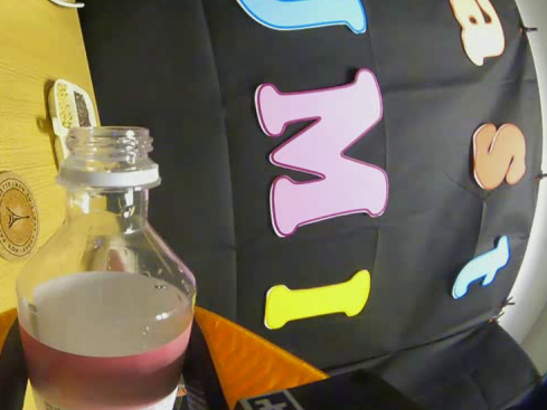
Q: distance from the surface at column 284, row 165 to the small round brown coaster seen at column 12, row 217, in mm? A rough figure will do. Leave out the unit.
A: 574
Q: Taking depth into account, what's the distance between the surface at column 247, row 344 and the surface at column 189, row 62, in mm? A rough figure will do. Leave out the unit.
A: 658
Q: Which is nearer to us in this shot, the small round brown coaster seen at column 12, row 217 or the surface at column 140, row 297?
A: surface at column 140, row 297
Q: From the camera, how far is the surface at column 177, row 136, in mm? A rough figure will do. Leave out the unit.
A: 686
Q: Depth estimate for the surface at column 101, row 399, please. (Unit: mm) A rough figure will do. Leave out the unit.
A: 95
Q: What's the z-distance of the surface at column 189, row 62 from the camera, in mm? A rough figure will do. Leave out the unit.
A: 645
